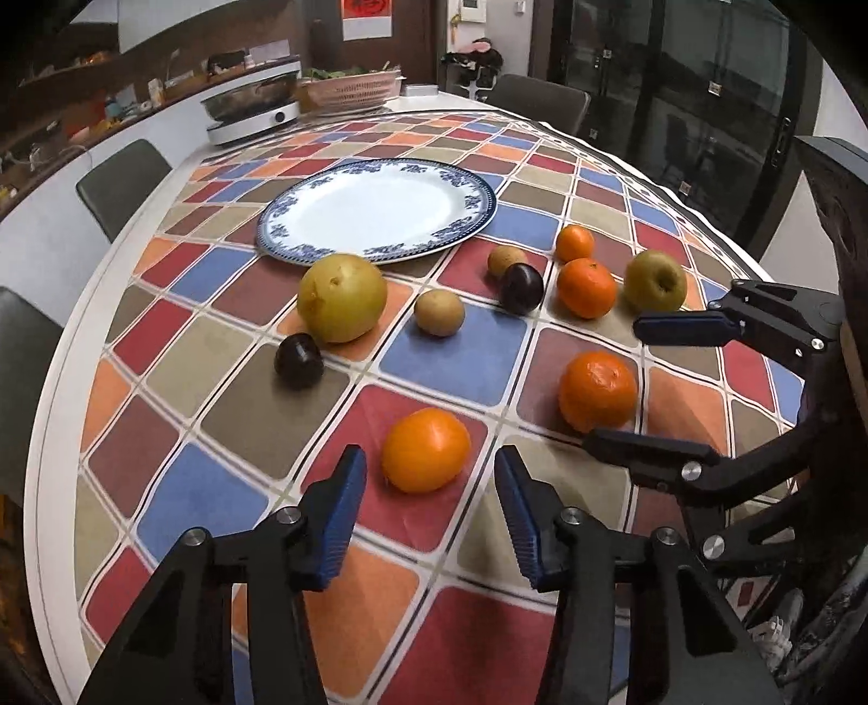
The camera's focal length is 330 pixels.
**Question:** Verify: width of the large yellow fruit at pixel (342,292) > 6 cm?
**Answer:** No.

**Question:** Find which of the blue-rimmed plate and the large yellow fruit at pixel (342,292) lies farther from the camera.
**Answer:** The blue-rimmed plate.

